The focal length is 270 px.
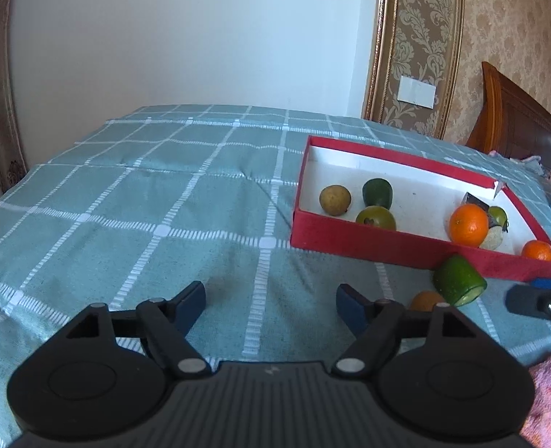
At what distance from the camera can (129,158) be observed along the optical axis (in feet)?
1.037

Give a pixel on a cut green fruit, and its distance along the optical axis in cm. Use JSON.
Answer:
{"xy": [459, 285], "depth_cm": 15.3}

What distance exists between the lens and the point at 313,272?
0.618 ft

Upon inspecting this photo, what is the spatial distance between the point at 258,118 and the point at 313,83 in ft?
1.319

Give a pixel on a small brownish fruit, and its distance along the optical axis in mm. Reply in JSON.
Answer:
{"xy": [426, 301], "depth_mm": 145}

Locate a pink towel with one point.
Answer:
(547,403)

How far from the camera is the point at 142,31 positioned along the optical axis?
57.7cm

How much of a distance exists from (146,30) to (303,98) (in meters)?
0.551

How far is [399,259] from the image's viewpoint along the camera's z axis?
194 millimetres

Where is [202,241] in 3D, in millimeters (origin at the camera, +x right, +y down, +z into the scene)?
(-57, 13, 204)

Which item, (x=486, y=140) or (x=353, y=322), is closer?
(x=353, y=322)

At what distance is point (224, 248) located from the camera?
0.655 feet

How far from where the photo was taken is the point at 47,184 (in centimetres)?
25.2

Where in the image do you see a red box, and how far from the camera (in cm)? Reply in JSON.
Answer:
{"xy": [366, 243], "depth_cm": 19.0}

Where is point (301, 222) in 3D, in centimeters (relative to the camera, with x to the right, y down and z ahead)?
(1.8, -0.1, 19.1)

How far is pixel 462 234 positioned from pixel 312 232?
146 millimetres

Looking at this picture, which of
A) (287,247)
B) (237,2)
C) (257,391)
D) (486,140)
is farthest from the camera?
(486,140)

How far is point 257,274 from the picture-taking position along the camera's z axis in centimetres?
18.2

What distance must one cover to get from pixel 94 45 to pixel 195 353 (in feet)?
3.050

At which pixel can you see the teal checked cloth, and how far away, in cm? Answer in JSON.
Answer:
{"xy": [134, 218], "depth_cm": 21.8}

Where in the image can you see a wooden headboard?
(526, 123)

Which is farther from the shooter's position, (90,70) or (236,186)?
(90,70)

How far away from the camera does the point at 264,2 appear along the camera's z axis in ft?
1.987
